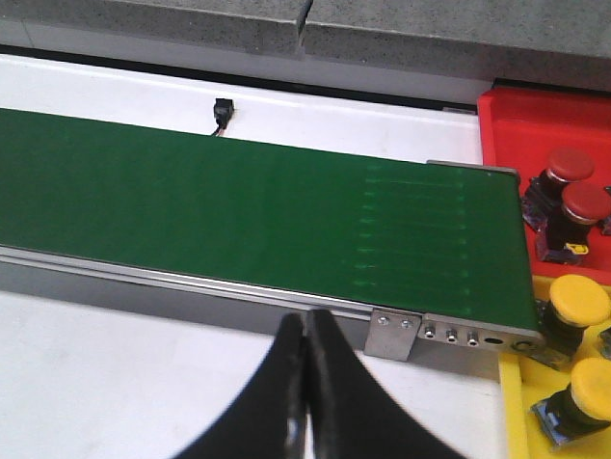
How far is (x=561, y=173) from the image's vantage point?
1.312 ft

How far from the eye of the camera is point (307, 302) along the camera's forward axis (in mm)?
333

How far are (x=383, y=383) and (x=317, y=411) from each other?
0.30m

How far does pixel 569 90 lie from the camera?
520mm

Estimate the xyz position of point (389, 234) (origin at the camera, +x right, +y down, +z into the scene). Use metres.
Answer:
(0.064, 0.004, 0.362)

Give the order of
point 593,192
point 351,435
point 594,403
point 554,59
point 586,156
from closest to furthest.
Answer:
point 351,435 → point 594,403 → point 593,192 → point 586,156 → point 554,59

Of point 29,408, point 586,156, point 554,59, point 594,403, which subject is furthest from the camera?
point 554,59

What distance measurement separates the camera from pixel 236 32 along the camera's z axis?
0.53 metres

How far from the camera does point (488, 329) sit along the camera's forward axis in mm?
313

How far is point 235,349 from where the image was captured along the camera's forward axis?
0.38m

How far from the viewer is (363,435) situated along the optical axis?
66 millimetres

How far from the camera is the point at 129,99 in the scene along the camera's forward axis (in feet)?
1.89

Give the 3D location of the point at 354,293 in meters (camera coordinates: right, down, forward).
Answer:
(0.034, 0.044, 0.330)

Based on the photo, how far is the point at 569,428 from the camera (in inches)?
12.12

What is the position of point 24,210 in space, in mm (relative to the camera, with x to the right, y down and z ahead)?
(-219, -15, 372)

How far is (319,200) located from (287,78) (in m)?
0.26

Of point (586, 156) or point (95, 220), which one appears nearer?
point (95, 220)

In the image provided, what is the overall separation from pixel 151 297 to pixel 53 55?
1.446ft

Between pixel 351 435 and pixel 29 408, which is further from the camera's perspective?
pixel 29 408

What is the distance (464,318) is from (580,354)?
0.13m

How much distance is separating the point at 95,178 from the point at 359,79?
0.32 meters

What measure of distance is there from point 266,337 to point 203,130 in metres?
0.27

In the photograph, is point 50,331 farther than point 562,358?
Yes
